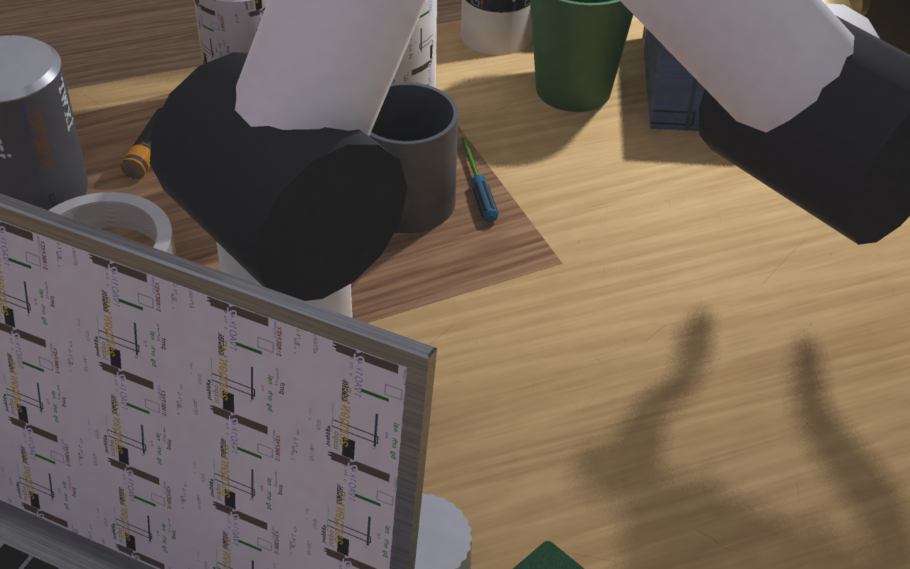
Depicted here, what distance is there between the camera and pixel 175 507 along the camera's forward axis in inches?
24.66

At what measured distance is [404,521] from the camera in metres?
0.562

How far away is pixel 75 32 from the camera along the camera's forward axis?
2.395 metres

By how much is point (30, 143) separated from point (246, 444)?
35.2 cm

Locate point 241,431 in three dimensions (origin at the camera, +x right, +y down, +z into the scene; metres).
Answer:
(-0.096, 0.066, 0.577)

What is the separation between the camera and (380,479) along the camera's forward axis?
554 mm

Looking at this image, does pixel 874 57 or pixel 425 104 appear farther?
pixel 425 104

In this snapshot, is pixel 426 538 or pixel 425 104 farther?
pixel 425 104

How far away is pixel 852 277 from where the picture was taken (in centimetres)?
86.3

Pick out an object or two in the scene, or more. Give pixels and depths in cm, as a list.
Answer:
- mug [421,157]: 84.1 cm

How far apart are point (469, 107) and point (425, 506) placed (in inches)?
15.89

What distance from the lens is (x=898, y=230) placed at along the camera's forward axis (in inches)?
35.38

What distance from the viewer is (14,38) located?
2.788 ft

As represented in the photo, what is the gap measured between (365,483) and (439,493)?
17.1 centimetres

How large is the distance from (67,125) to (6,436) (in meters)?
0.272

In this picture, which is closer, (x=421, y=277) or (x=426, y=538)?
(x=426, y=538)

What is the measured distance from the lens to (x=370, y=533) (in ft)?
1.887

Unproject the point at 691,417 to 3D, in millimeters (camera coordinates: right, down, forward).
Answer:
(142, 80, 769)
